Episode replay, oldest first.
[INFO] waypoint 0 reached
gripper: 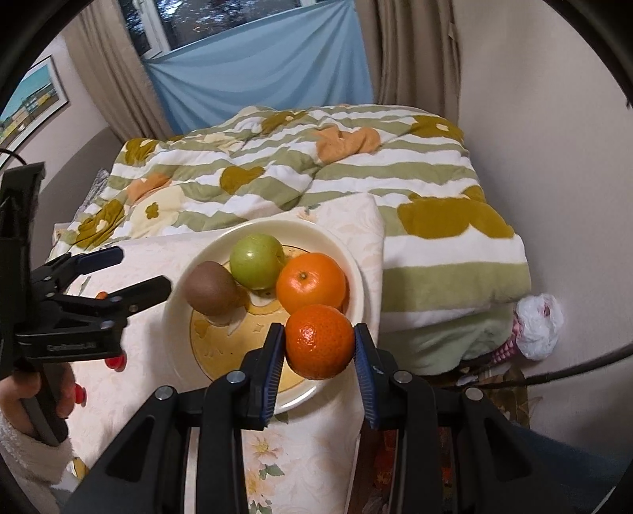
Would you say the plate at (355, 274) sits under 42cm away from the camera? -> yes
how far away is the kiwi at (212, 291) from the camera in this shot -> 21.1cm
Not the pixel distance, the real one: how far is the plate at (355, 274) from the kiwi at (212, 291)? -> 13.1cm
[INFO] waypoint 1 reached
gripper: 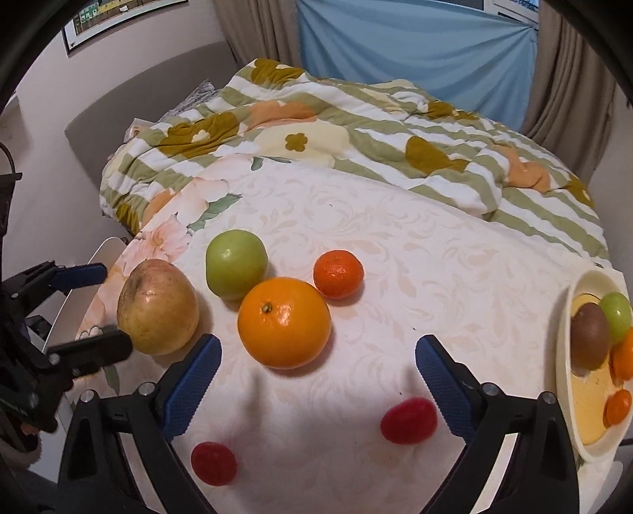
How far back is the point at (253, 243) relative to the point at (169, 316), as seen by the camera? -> 3.1cm
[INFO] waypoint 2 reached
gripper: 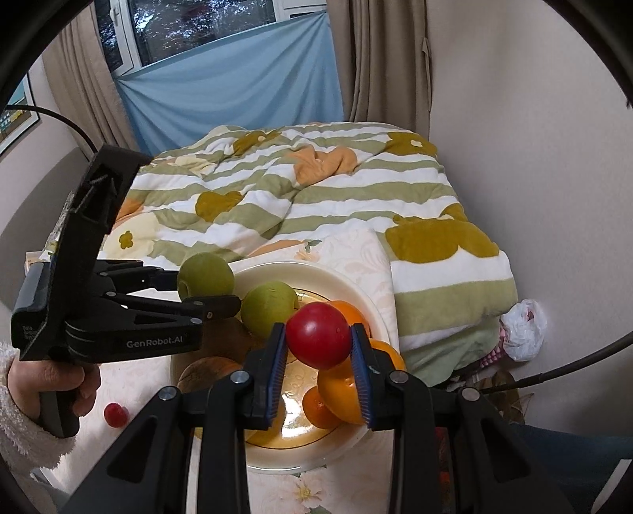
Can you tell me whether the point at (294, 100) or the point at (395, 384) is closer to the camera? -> the point at (395, 384)
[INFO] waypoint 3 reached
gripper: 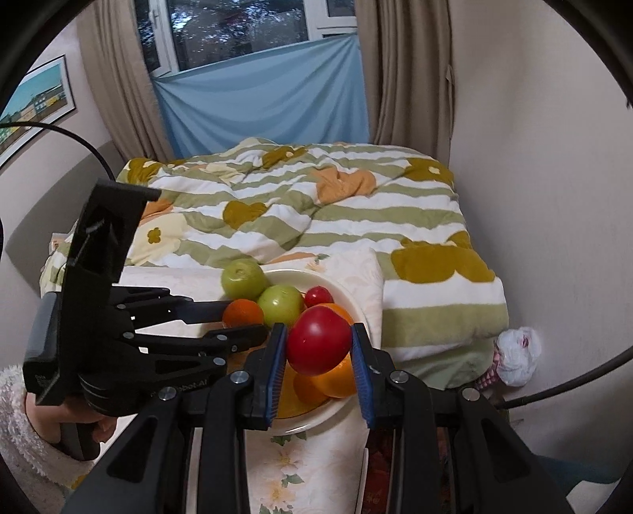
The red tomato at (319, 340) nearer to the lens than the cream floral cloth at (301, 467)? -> yes
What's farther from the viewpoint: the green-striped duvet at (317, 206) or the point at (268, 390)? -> the green-striped duvet at (317, 206)
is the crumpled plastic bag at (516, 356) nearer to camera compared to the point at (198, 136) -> yes
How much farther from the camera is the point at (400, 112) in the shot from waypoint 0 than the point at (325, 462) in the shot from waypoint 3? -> 64.7cm
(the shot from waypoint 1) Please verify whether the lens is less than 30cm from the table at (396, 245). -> yes
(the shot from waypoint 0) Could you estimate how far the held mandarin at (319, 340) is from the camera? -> 10.3cm
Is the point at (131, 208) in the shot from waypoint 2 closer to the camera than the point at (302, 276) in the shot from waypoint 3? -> no
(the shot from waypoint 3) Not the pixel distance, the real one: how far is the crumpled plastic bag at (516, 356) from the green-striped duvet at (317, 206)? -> 73.5cm
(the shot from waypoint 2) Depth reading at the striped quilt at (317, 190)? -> 69.0cm
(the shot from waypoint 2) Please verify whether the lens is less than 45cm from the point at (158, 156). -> no
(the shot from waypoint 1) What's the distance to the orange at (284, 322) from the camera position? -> 12.9cm
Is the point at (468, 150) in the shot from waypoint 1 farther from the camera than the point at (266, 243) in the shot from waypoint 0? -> yes
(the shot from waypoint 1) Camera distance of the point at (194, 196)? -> 27.7cm
